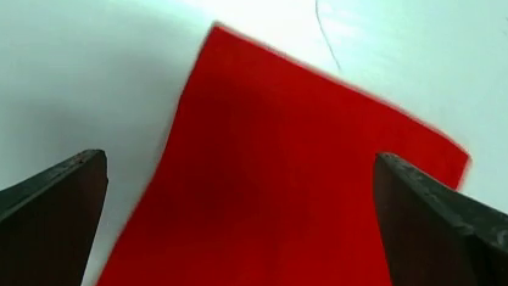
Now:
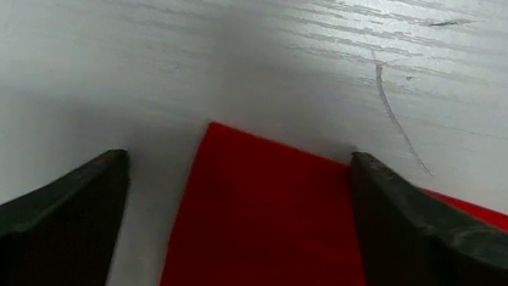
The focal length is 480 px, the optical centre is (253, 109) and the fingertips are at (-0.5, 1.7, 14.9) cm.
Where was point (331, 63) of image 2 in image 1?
out of view
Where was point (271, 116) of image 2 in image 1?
[252, 24]
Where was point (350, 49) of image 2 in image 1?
out of view
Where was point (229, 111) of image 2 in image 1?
[227, 17]
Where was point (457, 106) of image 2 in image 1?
[360, 29]
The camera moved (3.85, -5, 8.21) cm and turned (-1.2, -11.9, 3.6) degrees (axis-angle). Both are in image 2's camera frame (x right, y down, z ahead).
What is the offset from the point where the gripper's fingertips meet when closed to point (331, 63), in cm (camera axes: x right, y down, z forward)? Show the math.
In image 1: out of view, so can't triangulate
Estimated depth ~ 14.5 cm
Right of the camera = (x - centre x) * depth / focal length = (331 - 253) * 14.5 / 480 = 2.4 cm
Down from the camera = (y - centre y) * depth / focal length = (63 - 109) * 14.5 / 480 = -1.4 cm
Offset = (right, down, depth) - fingertips = (2.4, -1.4, 14.5) - (-0.5, 1.7, 14.9) = (2.9, -3.1, -0.4) cm
Between the fingers? no
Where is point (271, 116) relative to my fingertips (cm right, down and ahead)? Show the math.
In image 1: (252, 24)
Lens distortion: small
Without the rotation = (252, 24) rotated by (1.2, 11.9, -3.6) degrees = (347, 9)
Parallax in y = 9 - 116 = -107 px
Pixels from centre = 9 - 109 = -100 px
Depth = (focal length * move down - pixels from centre * move ahead) / parallax = (480 * (-5) - (-100) * 8.21) / (-107) = (-2400 - (-821)) / (-107) = -1579 / (-107) = 14.8 cm
Right of the camera = (x - centre x) * depth / focal length = (271 - 253) * 14.8 / 480 = 0.6 cm
Down from the camera = (y - centre y) * depth / focal length = (116 - 109) * 14.8 / 480 = 0.2 cm
Offset = (right, down, depth) - fingertips = (0.6, 0.2, 14.8) - (-0.5, 1.7, 14.9) = (1.1, -1.5, -0.1) cm
Between the fingers? maybe
